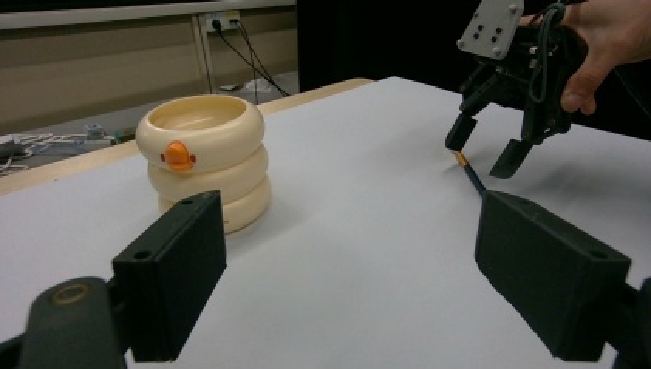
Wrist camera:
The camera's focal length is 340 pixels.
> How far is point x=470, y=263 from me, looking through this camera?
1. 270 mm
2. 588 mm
1.
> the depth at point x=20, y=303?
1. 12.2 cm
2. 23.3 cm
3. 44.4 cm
2.
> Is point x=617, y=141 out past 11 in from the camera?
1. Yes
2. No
1.
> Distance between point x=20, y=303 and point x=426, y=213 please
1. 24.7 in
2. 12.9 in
2.
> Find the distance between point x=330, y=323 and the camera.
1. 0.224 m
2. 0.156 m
1.
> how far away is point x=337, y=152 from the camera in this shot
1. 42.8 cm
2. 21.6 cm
1.
